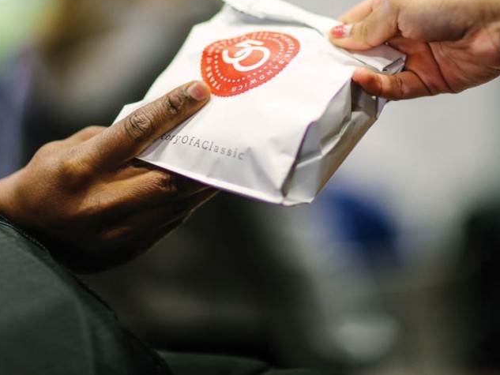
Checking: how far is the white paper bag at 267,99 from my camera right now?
around 65.9 cm
